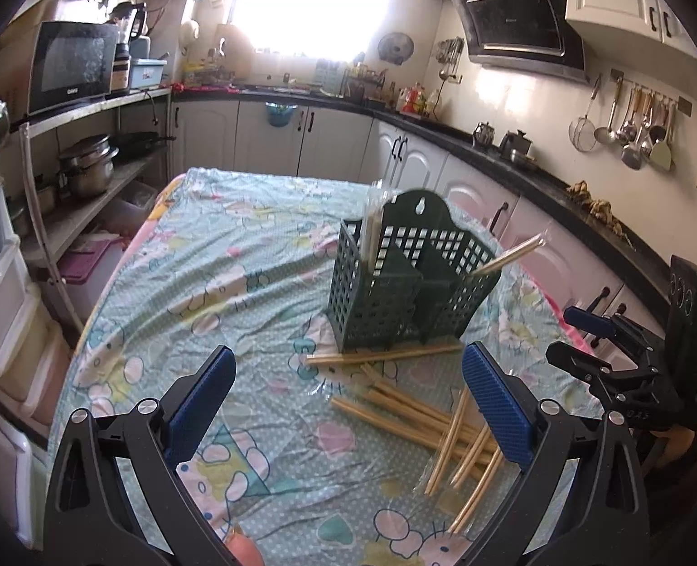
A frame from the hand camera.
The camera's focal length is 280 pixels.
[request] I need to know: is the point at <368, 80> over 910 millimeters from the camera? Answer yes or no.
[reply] Yes.
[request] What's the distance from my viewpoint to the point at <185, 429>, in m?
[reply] Around 0.063 meters.
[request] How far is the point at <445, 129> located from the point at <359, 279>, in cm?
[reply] Around 129.0 centimeters.
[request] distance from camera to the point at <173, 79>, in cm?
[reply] Around 118.2 centimeters.
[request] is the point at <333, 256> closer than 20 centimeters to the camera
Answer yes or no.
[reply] No.
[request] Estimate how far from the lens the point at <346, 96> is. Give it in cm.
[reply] Around 172.2 centimeters.
